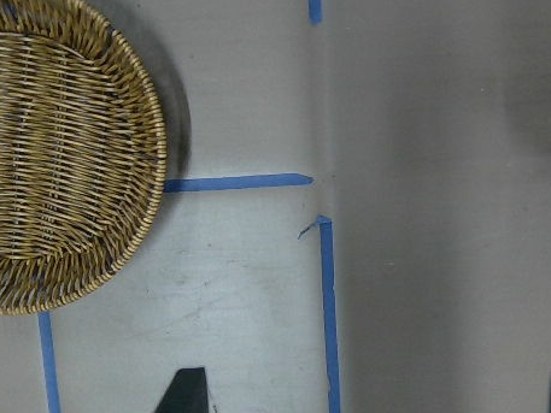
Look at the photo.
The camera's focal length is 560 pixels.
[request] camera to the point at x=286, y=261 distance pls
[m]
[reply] 0.461m.
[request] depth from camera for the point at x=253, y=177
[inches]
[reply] 17.8in.
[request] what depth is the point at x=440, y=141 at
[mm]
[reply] I'd say 433mm.
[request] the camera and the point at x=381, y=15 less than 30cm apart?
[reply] No.
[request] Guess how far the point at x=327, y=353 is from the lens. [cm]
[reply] Depth: 47.0cm.
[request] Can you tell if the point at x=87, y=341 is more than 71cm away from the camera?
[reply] No.
